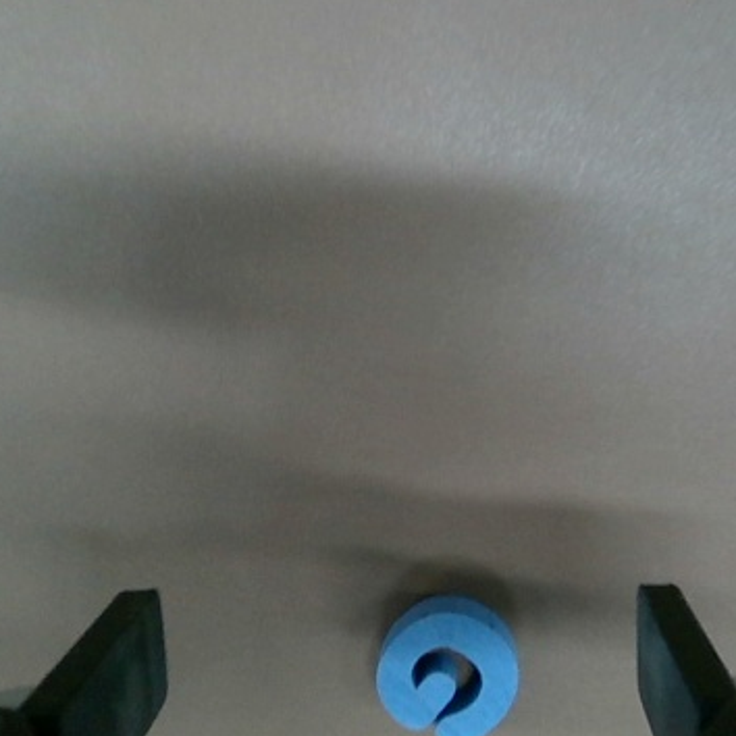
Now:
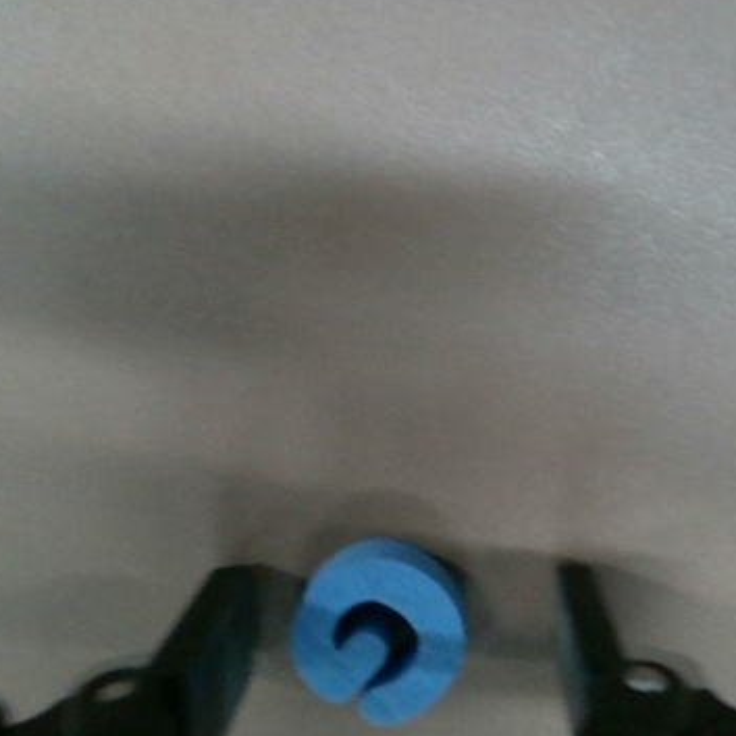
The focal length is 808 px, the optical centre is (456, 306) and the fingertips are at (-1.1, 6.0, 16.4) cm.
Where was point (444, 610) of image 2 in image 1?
[501, 652]
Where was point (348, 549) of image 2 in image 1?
[421, 605]
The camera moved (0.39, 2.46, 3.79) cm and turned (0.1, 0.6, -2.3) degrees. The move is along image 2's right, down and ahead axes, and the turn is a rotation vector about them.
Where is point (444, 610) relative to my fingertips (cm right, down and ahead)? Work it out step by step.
Same point in image 1: (501, 652)
Lens distortion: small
Without the rotation = (501, 652) rotated by (-0.1, -0.6, 2.3) degrees = (479, 655)
Shift in y = 655 − 610 = 45 px
Pixels from centre = 655 − 306 = 349 px
Depth = (focal length × move down − pixels from centre × move ahead) ÷ shift = (808 × 2.46 − 349 × 3.79) ÷ 45 = (1987.68 − 1322.71) ÷ 45 = 664.97 ÷ 45 = 14.8 cm
Right of the camera = (x − centre x) × depth ÷ focal length = (444 − 456) × 14.8 ÷ 808 = -0.2 cm
Down from the camera = (y − centre y) × depth ÷ focal length = (610 − 306) × 14.8 ÷ 808 = 5.6 cm
Offset = (right, down, depth) − fingertips = (-0.2, 5.6, 14.8) − (-1.1, 6.0, 16.4) = (0.9, -0.4, -1.6) cm
Would closing now pinch that exact spot? yes
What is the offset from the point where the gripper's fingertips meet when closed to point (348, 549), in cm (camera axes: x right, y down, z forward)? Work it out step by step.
Same point in image 1: (421, 605)
Lens distortion: small
Without the rotation = (421, 605) rotated by (-0.1, -0.6, 2.3) degrees = (400, 605)
Shift in y = 605 − 549 = 56 px
Pixels from centre = 605 − 306 = 299 px
Depth = (focal length × move down − pixels from centre × move ahead) ÷ shift = (808 × 2.46 − 299 × 3.79) ÷ 56 = (1987.68 − 1133.21) ÷ 56 = 854.47 ÷ 56 = 15.3 cm
Right of the camera = (x − centre x) × depth ÷ focal length = (348 − 456) × 15.3 ÷ 808 = -2.0 cm
Down from the camera = (y − centre y) × depth ÷ focal length = (549 − 306) × 15.3 ÷ 808 = 4.6 cm
Offset = (right, down, depth) − fingertips = (-2.0, 4.6, 15.3) − (-1.1, 6.0, 16.4) = (-0.9, -1.4, -1.1) cm
Would closing now pinch that exact spot? maybe
